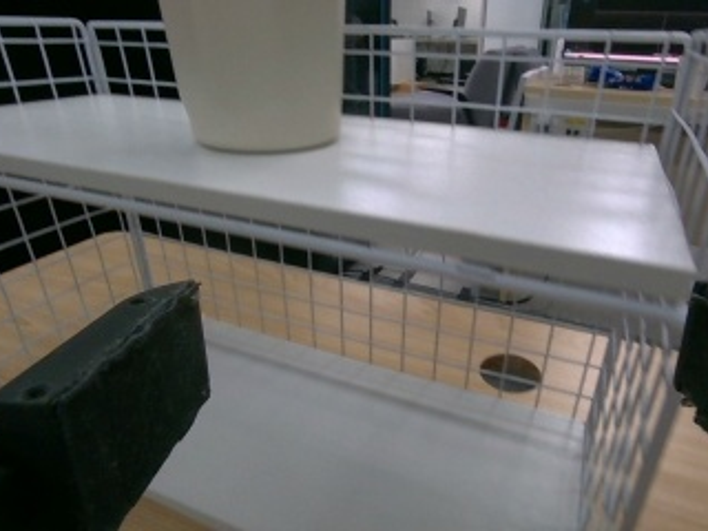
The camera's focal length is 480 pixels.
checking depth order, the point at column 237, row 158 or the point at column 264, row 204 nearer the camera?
the point at column 264, row 204
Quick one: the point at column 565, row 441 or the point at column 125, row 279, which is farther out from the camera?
the point at column 125, row 279
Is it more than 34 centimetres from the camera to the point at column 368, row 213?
no
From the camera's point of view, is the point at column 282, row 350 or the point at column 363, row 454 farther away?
the point at column 282, row 350
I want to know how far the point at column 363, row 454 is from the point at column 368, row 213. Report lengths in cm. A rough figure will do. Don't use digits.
twenty centimetres
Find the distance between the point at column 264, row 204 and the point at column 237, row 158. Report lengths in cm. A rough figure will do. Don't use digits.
six centimetres
